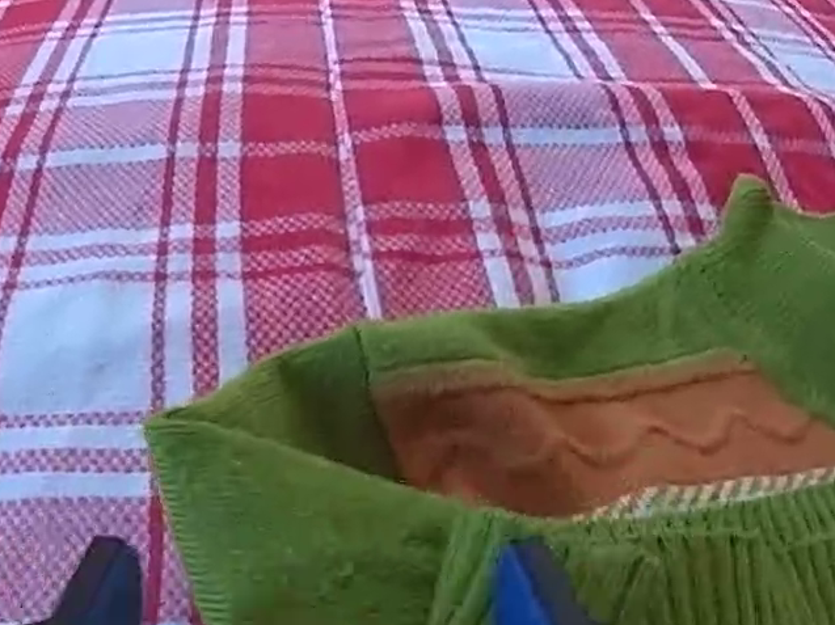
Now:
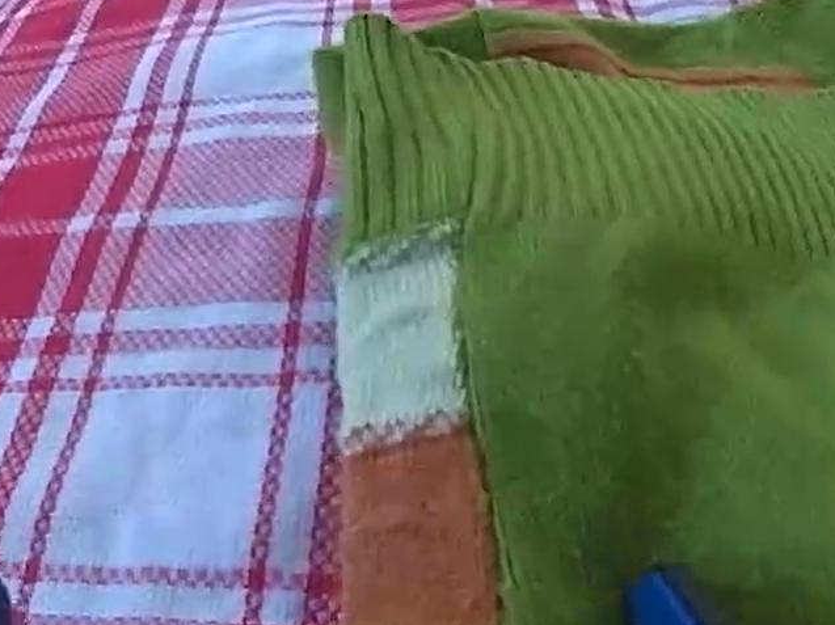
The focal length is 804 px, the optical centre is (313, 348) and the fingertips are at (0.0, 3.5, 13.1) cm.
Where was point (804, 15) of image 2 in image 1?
[757, 269]
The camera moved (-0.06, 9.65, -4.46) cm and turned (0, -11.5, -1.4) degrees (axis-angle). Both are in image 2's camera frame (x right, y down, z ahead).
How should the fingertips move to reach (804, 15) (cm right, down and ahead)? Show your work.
Match in image 1: (757, 269)
Lens distortion: too large to triangulate
Depth ~ 22.3 cm
Right of the camera ~ 17.0 cm
Down from the camera ~ -11.6 cm
Offset = (right, down, depth) - fingertips = (17.0, -11.6, 22.3) - (0.0, 3.5, 13.1) = (17.0, -15.1, 9.2) cm
Would the fingertips close on that exact spot? no
